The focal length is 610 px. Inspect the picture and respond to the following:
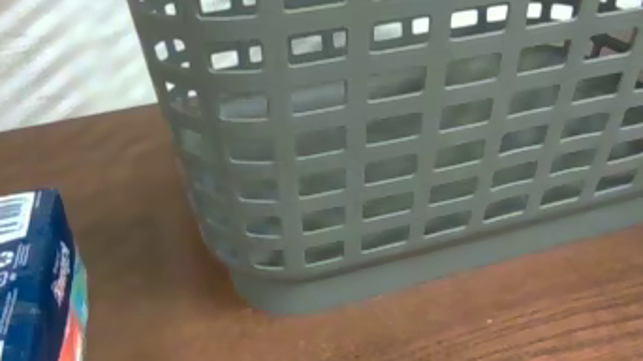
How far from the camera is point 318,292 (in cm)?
34.1

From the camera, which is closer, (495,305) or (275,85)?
(275,85)

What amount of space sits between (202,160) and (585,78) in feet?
0.611

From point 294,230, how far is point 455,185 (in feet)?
0.295

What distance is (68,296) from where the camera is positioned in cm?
30.7

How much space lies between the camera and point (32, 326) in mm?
249

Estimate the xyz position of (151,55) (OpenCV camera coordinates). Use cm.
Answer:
(-7.3, -5.4, 26.1)

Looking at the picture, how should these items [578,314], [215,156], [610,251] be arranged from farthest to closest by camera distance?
1. [610,251]
2. [578,314]
3. [215,156]

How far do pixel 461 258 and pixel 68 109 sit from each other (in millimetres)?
416

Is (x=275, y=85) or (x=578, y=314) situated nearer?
(x=275, y=85)

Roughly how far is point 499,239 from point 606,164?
0.072m

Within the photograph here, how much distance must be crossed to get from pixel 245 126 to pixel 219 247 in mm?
96

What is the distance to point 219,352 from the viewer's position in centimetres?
32.8

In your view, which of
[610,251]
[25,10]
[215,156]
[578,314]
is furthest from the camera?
[25,10]

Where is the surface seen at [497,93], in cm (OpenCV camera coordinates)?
(8.0, -4.0, 28.3)

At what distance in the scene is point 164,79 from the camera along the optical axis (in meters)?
0.265

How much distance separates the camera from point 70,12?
546mm

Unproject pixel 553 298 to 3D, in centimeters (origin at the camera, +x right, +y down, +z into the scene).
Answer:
(13.3, 6.8, 35.5)

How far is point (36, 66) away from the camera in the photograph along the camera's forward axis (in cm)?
56.0

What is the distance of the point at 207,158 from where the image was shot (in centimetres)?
28.0

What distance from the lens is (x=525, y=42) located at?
0.269 meters

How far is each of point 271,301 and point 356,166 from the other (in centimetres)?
10.7

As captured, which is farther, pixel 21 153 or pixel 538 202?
pixel 21 153
